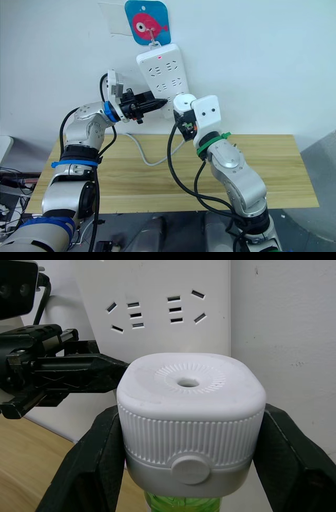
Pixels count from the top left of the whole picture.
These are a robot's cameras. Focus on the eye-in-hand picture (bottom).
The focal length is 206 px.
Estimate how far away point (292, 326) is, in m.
0.163
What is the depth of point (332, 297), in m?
0.143
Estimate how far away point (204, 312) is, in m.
0.113
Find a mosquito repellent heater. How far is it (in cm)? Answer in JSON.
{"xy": [190, 424], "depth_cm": 6.4}
